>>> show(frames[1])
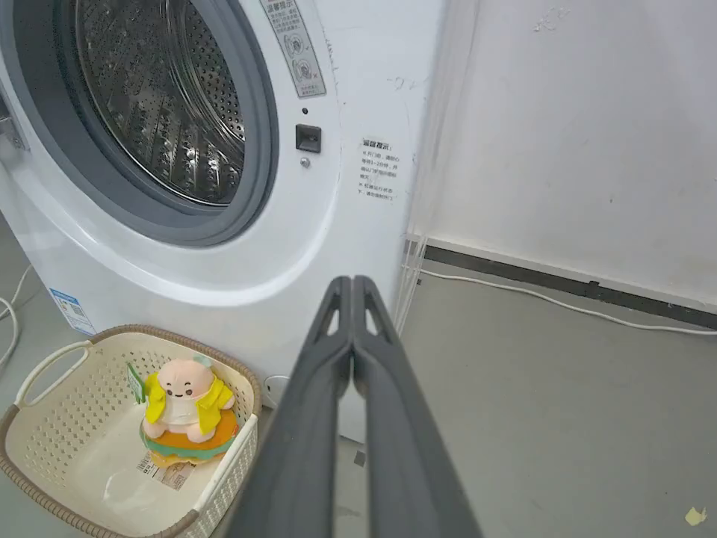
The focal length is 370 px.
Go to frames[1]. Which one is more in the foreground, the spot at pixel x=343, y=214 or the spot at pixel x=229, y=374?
the spot at pixel x=343, y=214
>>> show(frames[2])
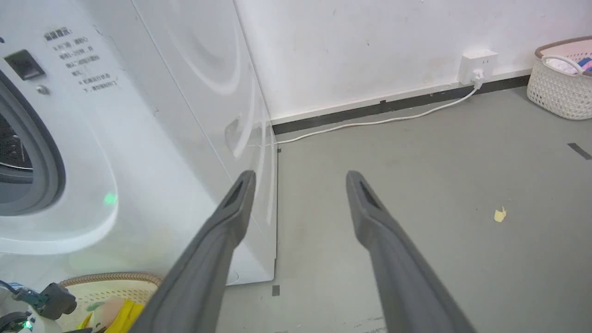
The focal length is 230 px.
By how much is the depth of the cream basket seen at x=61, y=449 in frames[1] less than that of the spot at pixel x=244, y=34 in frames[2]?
0.125 metres
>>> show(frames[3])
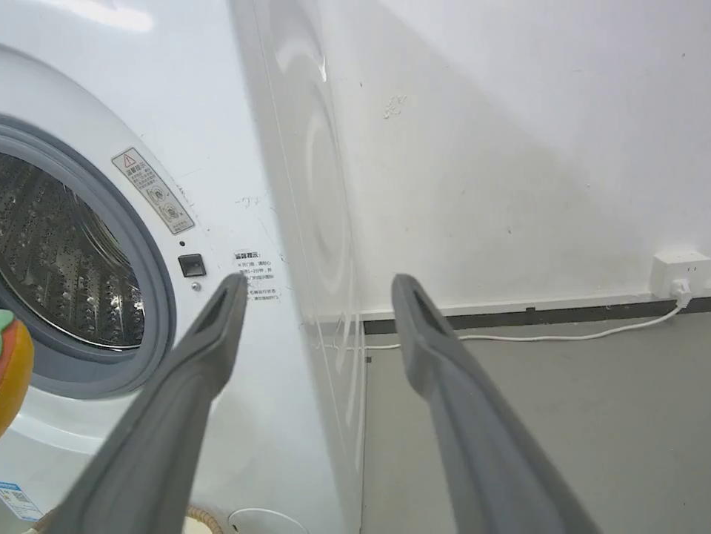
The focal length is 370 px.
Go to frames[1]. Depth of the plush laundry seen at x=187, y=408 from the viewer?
0.494 metres
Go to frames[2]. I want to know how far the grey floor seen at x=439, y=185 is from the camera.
0.563 metres
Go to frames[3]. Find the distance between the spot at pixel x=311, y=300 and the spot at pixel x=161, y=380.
0.282 metres
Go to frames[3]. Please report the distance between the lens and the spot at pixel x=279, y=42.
0.321 metres
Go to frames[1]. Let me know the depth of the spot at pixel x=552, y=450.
0.611 metres
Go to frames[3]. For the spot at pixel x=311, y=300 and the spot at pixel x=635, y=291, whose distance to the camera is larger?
the spot at pixel x=635, y=291
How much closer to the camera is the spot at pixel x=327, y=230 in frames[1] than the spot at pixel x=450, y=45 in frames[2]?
0.330 metres
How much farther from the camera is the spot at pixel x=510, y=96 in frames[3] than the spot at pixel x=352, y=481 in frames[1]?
0.169 metres
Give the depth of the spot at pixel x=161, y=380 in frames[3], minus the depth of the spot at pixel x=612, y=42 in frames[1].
-0.534 metres
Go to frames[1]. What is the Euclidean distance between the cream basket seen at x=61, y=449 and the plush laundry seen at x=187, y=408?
0.212 metres
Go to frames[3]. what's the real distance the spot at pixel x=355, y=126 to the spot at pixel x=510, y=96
0.293 metres
